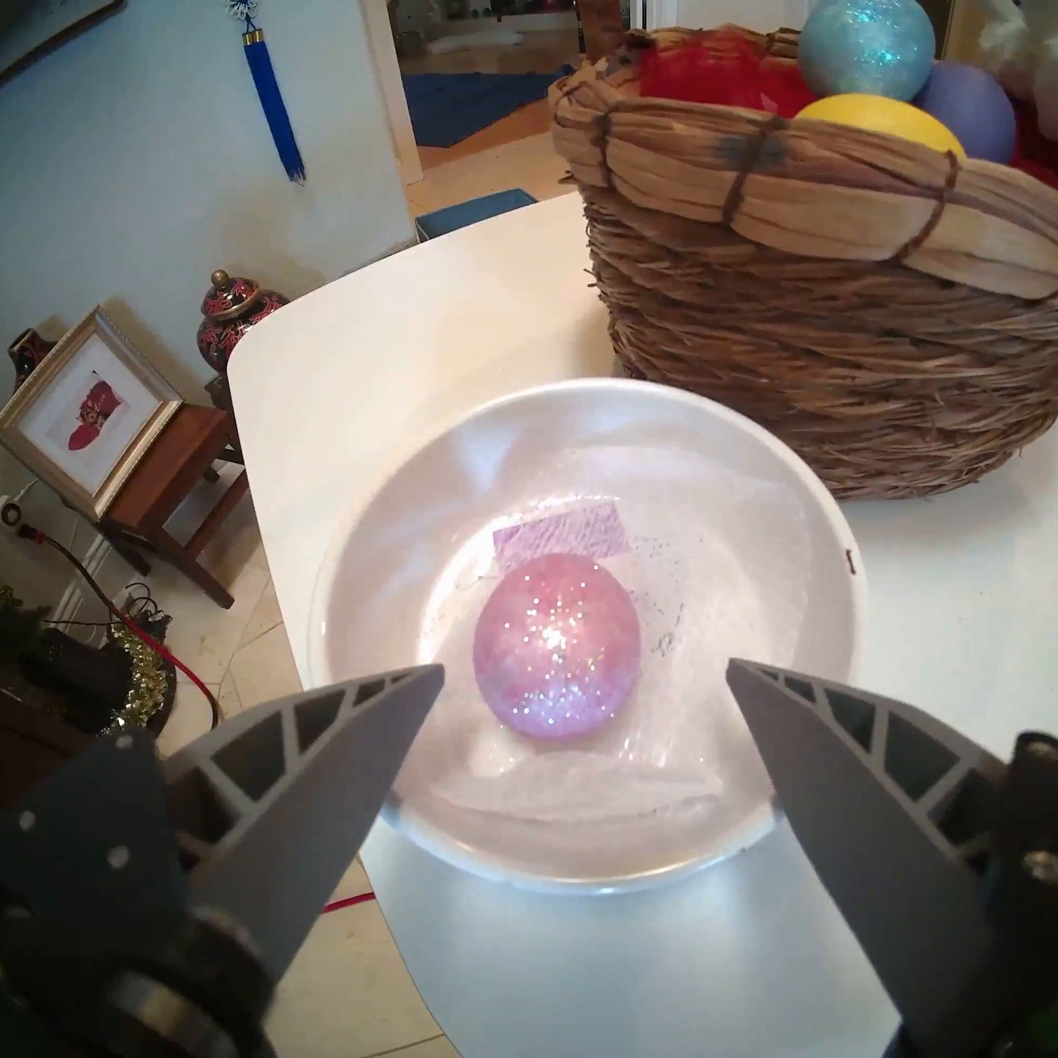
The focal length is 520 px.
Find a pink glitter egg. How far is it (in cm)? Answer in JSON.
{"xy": [555, 641], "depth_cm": 11.5}
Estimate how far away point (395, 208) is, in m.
1.238
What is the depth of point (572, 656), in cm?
11.4
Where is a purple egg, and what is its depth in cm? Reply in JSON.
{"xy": [962, 97], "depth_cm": 12.2}
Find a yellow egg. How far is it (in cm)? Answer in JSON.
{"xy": [867, 112], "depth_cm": 11.6}
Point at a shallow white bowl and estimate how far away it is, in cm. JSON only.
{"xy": [739, 563], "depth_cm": 16.3}
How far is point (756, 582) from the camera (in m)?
0.158
